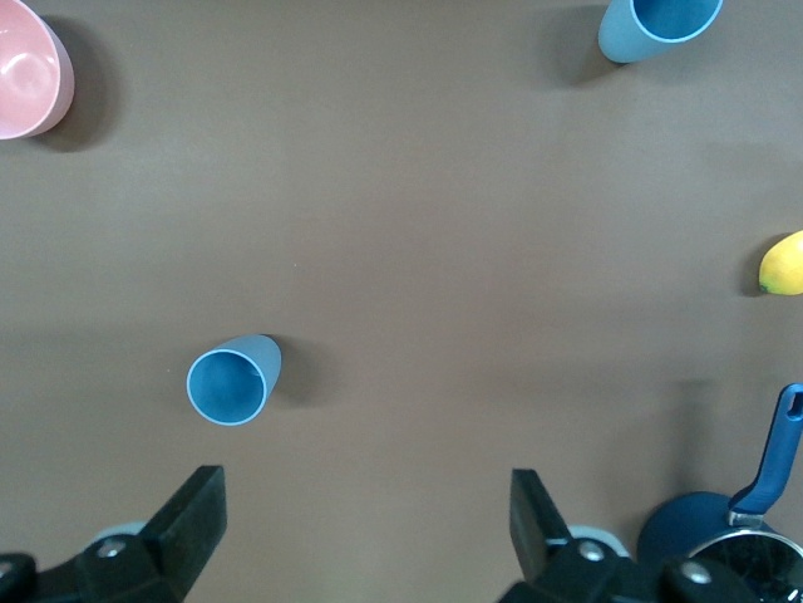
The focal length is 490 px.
(1) Are the gripper fingertips closer than 200 mm to the cup at (232, 380)? True or false?
Solution: False.
